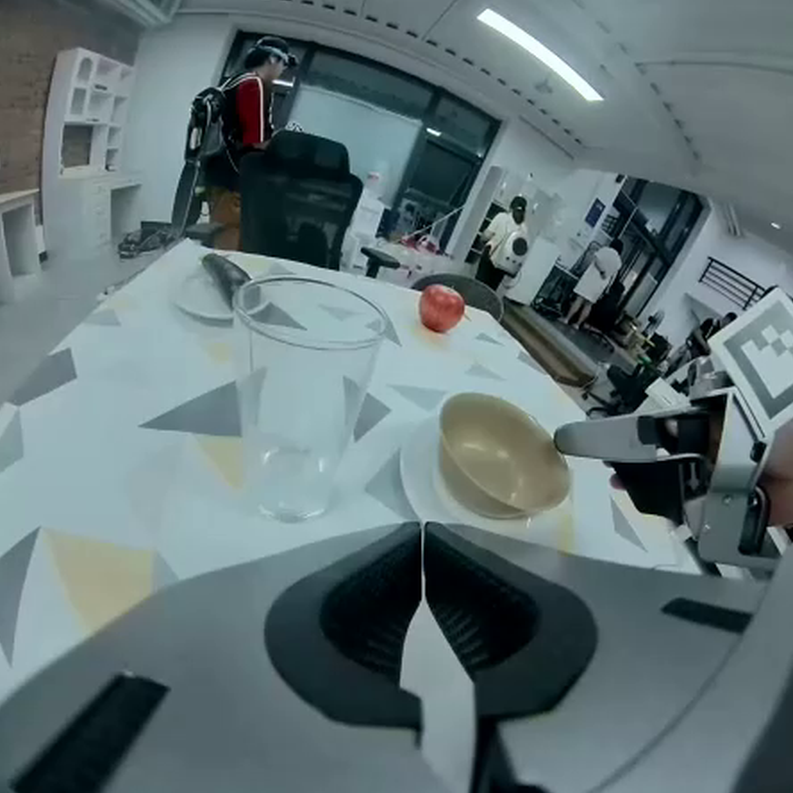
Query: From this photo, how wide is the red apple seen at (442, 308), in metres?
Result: 0.075
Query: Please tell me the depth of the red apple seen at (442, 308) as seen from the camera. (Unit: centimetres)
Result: 42.7
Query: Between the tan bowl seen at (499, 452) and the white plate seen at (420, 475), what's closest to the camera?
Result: white plate
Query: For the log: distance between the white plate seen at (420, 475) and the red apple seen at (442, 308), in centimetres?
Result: 30.2
